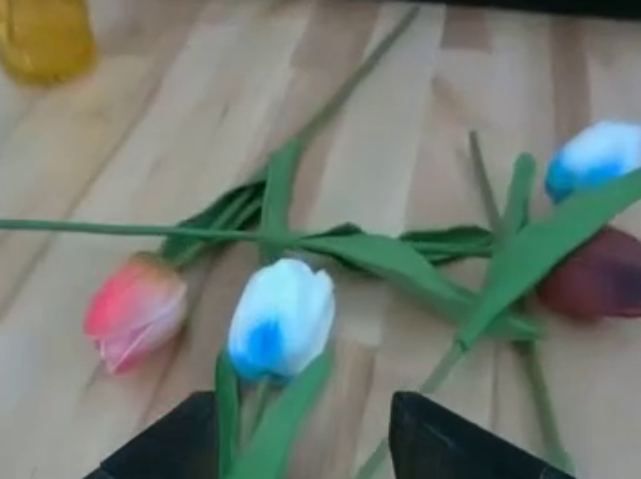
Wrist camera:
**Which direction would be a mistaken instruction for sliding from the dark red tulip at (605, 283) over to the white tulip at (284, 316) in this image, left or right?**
right

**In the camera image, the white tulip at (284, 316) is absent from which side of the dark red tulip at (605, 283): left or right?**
right

